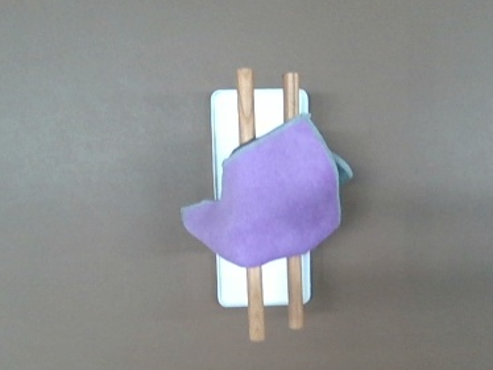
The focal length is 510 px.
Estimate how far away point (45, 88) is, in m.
0.55
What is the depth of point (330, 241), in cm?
58.9
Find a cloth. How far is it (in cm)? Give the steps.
Location: (277, 208)
Edges: (212, 250), (330, 153)
Span in the image = sqrt((330 - 212)^2 + (250 - 153)^2) = 153 px
True span ≈ 13.7 cm
Depth = focal length * true span / span in the image = 510 * 13.7 / 153 = 45.7 cm
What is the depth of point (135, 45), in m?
0.55
